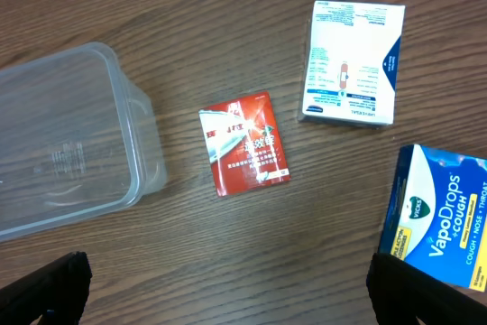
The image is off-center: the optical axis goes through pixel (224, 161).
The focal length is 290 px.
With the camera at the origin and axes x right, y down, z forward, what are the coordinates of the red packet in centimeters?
[2.2, 0.2, 27.5]
